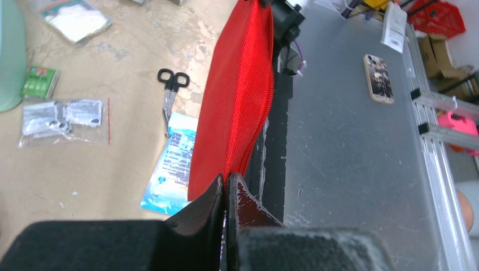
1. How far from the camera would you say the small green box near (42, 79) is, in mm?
391mm
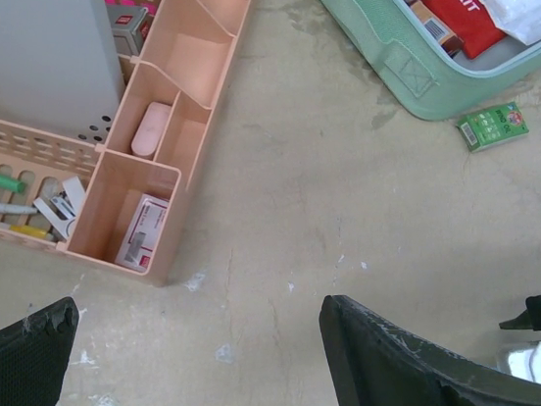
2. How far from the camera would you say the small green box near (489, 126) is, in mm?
404mm
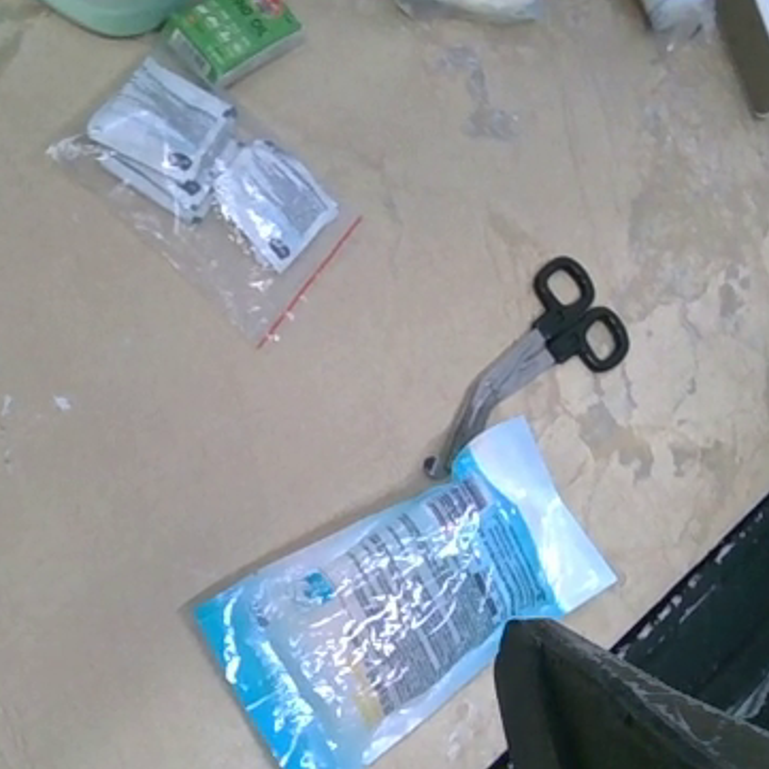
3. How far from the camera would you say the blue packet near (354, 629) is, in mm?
376mm
